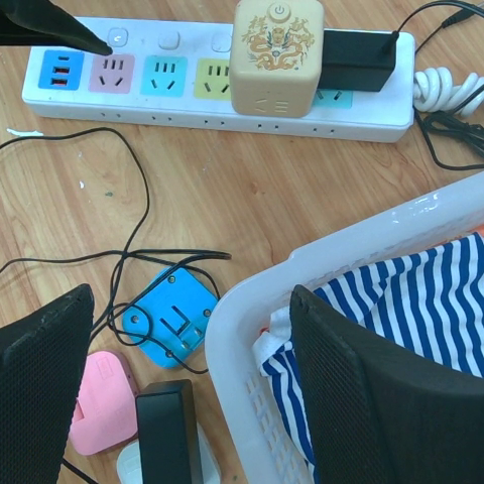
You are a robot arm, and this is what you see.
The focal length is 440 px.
Q: To get the beige plug onto the blue-and-white striped cloth @ 448,299, is the required image direction down or up?
A: down
Q: Where the beige plug is the reference, is the socket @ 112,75 right or left of it in the photo?
A: left
Q: If the blue-and-white striped cloth @ 448,299 stays put, which way does the beige plug go to reach it, right or left?
A: right
Q: Is the gripper opening of 7.9 cm wide enough to fit around the socket? Write 1 for yes and 0 for no.
A: 1
